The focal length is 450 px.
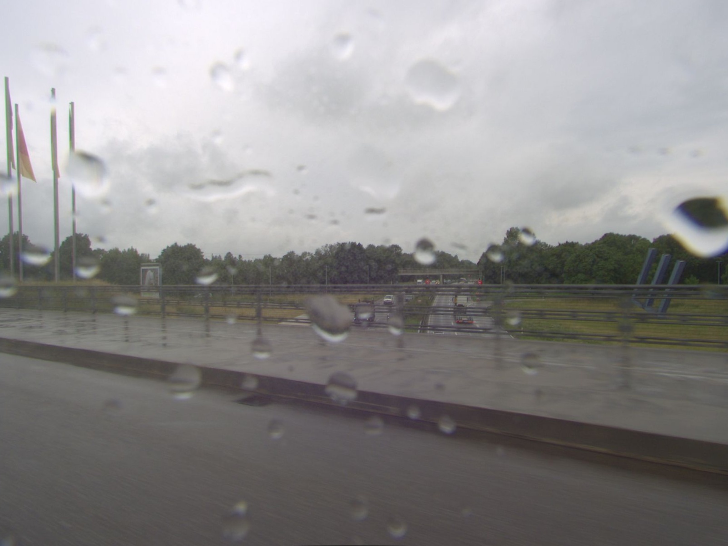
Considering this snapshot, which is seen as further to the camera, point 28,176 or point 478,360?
point 28,176

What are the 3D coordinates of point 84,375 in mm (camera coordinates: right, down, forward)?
(-4581, 1610, 7142)

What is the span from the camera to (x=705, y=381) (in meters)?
5.68

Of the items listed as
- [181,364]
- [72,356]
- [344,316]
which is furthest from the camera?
[344,316]

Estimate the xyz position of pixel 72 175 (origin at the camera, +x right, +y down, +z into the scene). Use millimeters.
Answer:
(-31545, -10079, 47505)

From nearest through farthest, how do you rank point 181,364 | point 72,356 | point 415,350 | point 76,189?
point 181,364 < point 415,350 < point 72,356 < point 76,189

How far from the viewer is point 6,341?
10.6 metres

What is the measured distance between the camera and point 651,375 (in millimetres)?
5977

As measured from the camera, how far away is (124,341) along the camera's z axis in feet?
30.8

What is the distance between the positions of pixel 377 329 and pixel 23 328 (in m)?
9.73

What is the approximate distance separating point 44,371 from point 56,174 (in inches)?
1804

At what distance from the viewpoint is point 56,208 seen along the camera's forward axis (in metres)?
44.0

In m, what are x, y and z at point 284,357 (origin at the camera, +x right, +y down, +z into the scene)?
(-1.35, 1.37, 7.47)

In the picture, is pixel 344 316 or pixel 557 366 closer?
pixel 557 366

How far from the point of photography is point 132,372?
7.47 m

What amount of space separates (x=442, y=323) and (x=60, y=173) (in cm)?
5482

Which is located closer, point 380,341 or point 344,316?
point 380,341

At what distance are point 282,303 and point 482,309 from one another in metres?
5.39

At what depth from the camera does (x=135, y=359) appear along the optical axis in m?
7.72

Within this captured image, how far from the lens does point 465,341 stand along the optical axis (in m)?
8.87

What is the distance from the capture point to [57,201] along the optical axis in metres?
44.0

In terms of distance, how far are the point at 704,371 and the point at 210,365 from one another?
694 centimetres

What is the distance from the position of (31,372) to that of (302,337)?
15.9ft
